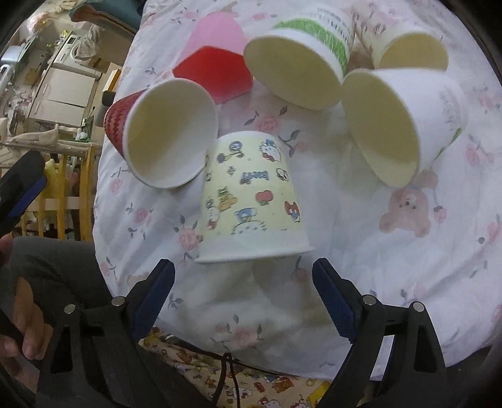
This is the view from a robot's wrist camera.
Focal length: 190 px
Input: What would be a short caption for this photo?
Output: Gripper above paper cups on a floral cloth
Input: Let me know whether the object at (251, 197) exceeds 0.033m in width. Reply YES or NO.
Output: YES
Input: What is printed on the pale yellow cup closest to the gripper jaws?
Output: It has small, colourful cartoon-style pictures scattered over it.
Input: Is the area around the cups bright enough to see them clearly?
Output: Yes, it's well lit.
